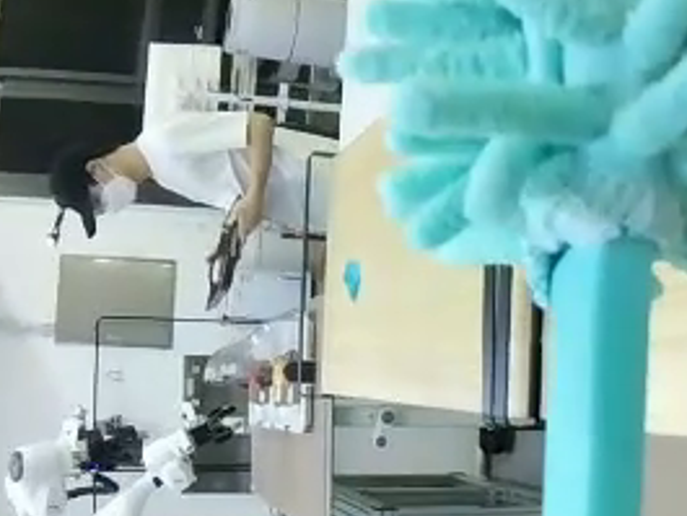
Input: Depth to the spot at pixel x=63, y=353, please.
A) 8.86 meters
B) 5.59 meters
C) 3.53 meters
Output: B) 5.59 meters
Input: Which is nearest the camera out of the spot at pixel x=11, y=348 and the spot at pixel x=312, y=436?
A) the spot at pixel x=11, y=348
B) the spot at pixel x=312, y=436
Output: B) the spot at pixel x=312, y=436
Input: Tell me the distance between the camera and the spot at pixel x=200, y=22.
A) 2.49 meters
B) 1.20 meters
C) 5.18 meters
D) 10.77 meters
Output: C) 5.18 meters
